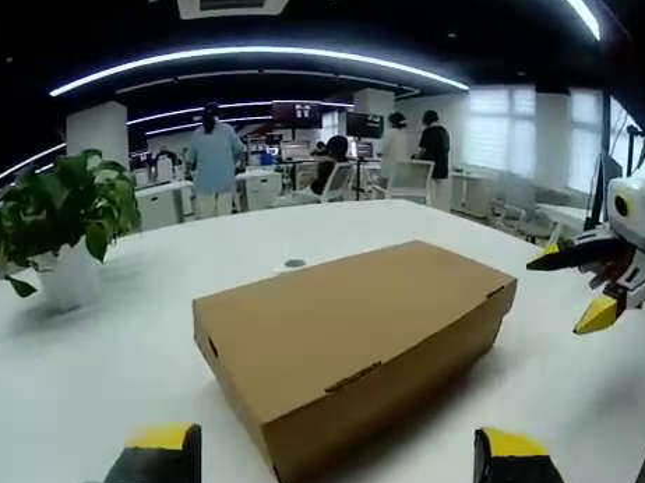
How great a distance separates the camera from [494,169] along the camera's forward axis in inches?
166.28

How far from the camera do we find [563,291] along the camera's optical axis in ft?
1.414

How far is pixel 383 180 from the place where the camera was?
9.428 ft

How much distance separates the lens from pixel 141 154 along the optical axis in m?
5.215

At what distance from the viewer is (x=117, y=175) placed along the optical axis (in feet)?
1.616

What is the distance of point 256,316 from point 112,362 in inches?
9.47

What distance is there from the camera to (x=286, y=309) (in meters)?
0.228

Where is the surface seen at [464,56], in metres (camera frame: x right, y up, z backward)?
(2.074, 3.004, -3.529)

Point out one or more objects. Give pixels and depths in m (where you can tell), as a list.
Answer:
- white table (18, 390)
- plant pot (69, 281)
- shoe box (353, 344): 0.185 m

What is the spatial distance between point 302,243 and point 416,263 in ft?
1.307

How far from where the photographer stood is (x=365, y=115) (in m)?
3.474

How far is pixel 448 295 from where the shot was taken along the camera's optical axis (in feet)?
0.803

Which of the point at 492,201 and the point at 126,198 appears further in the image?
the point at 492,201

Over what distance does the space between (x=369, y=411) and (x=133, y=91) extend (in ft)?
19.717

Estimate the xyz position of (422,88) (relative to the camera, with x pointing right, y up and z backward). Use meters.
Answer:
(1.925, 3.200, -5.176)

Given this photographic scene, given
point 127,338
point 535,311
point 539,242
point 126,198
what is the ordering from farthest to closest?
point 539,242
point 126,198
point 535,311
point 127,338

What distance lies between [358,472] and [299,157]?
11.054 feet

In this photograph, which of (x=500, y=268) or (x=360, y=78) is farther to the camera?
(x=360, y=78)
